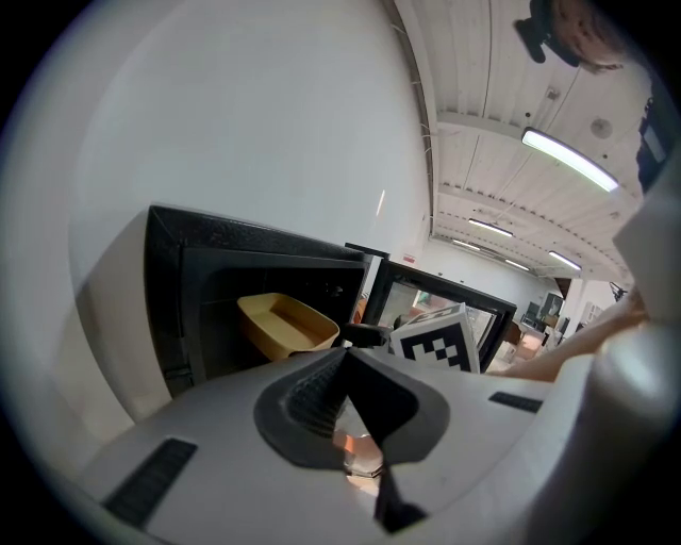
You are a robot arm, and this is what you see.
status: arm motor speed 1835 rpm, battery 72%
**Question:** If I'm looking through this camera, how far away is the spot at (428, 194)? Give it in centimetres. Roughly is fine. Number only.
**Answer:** 308

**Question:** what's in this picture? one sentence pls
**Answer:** A fisheye view from a gripper facing an open black oven-like compartment with a yellow tray in it, with a person's arm and a room with ceiling lights off to the right.

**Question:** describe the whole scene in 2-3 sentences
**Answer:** A gripper with dark fingers is in front of an open black compartment, like a microwave or small oven, that has a yellow tray inside. A white piece with a black and white square marker is near the open door. On the right there's a person, and behind them a large room with long ceiling lights.

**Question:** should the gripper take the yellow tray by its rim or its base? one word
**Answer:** Rim

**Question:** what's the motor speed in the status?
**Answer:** The motor speed is 1835 rpm.

